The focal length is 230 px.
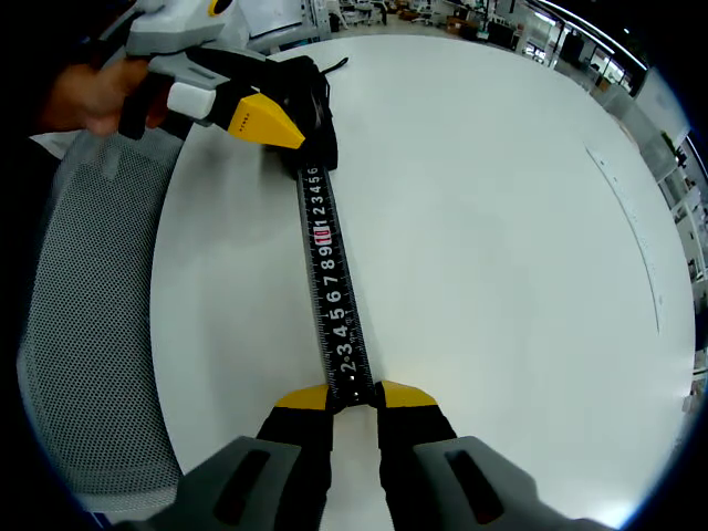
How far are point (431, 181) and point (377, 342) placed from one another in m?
0.12

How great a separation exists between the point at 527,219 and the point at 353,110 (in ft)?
0.64

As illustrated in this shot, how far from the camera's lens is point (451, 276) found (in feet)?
0.46

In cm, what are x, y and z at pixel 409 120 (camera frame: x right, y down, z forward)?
(5.1, -15.0, 18.9)

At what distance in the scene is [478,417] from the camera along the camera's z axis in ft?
0.36

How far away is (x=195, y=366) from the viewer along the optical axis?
0.431 feet

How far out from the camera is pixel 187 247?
0.533 feet

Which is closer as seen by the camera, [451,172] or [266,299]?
[266,299]

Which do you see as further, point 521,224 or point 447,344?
point 521,224

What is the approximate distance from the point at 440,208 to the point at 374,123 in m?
0.11

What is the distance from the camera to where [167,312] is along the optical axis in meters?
0.15

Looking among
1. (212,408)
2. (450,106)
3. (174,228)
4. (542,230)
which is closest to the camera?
(212,408)

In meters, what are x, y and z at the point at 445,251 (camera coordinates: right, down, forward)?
(0.057, -0.014, 0.145)

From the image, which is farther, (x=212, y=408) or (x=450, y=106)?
(x=450, y=106)

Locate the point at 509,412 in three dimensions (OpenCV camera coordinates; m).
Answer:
(0.099, 0.091, 0.109)

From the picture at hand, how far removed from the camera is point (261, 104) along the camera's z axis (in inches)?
3.96

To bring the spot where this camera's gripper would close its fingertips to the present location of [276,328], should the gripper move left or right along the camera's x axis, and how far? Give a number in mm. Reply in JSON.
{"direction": "left", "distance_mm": 55}

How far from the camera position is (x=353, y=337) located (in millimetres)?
119

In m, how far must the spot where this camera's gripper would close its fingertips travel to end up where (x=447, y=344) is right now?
0.05

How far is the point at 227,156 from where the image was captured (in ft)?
0.63

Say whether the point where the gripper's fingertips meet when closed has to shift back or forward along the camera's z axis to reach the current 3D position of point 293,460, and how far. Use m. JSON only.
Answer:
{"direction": "back", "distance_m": 0.077}

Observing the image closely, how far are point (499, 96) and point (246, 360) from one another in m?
0.41

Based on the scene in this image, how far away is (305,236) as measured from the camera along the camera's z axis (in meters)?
0.14

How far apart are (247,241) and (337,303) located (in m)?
0.09

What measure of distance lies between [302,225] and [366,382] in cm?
10.2

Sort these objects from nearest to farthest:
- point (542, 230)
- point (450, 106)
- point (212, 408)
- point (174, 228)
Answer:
point (212, 408), point (542, 230), point (174, 228), point (450, 106)

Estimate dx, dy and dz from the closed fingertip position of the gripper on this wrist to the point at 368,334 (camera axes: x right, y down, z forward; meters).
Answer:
(0.003, -0.026, 0.007)
